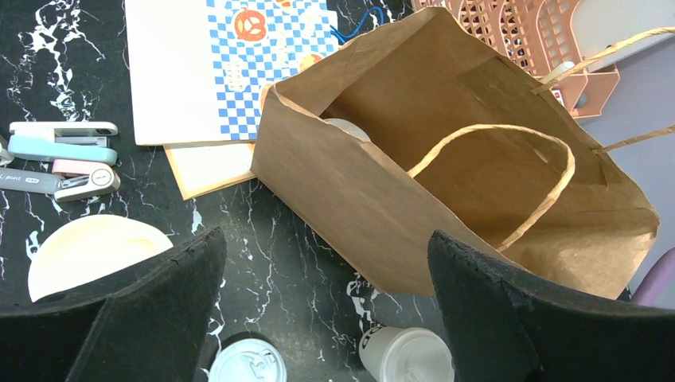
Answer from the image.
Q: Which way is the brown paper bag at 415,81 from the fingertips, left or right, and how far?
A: right by 2.9 inches
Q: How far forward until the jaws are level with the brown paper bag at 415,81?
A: 7.0 inches
